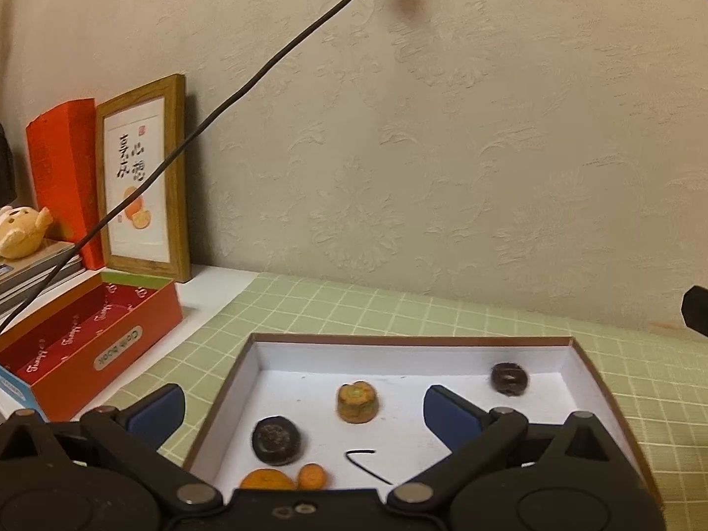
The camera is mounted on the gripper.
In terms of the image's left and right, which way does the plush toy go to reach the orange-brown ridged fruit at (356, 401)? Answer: right
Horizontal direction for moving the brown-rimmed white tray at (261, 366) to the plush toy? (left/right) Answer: left
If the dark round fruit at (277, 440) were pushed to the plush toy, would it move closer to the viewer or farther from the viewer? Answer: farther
